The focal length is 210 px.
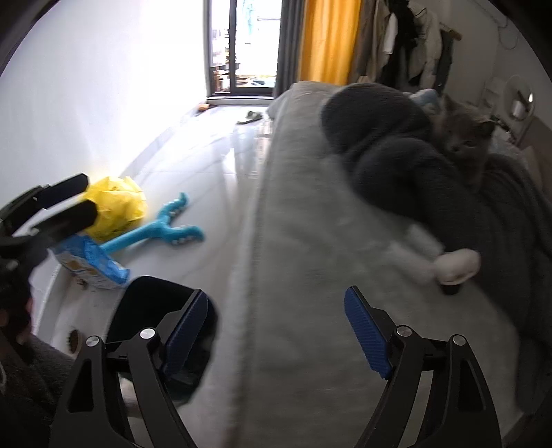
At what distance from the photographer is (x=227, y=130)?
4.626ft

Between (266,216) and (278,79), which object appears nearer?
(266,216)

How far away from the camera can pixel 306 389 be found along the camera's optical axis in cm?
14.1

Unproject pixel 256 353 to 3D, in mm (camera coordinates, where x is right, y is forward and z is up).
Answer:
(-17, 167, -108)

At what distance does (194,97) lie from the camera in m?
1.58

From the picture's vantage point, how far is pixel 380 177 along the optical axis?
0.879 ft

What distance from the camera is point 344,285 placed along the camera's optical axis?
210 millimetres

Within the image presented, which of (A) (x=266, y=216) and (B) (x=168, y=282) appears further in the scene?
(B) (x=168, y=282)

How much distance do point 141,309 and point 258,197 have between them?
1.133 feet

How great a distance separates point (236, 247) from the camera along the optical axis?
77.5cm

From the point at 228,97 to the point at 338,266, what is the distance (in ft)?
7.13

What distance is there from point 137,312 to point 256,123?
4.988 ft

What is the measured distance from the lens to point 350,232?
263 millimetres

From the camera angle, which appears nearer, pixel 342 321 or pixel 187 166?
pixel 342 321

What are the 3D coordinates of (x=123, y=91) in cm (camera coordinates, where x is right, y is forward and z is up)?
(-83.0, 73.3, 76.7)

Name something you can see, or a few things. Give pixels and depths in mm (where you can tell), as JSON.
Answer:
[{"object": "black trash bin", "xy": [151, 310], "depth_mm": 373}, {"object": "blue packet", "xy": [93, 262]}, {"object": "blue plastic grabber", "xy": [166, 227], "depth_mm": 758}]

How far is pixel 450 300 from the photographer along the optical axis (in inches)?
8.08

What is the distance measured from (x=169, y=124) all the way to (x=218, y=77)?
3.243 ft
